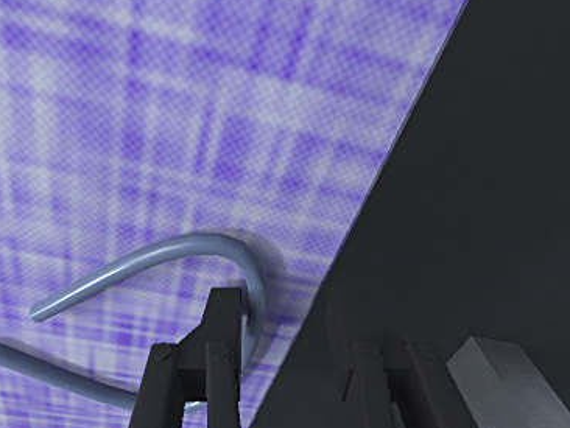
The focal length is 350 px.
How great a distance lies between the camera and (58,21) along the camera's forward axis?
6.7 cm

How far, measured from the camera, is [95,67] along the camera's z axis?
7.4 cm

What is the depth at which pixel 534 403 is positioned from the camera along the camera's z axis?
43.71 inches

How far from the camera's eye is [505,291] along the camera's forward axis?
1.159 metres

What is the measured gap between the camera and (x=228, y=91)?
0.080 metres

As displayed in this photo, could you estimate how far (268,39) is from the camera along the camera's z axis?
0.075m

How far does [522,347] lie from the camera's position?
4.373 ft

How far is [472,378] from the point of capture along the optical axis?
1231mm
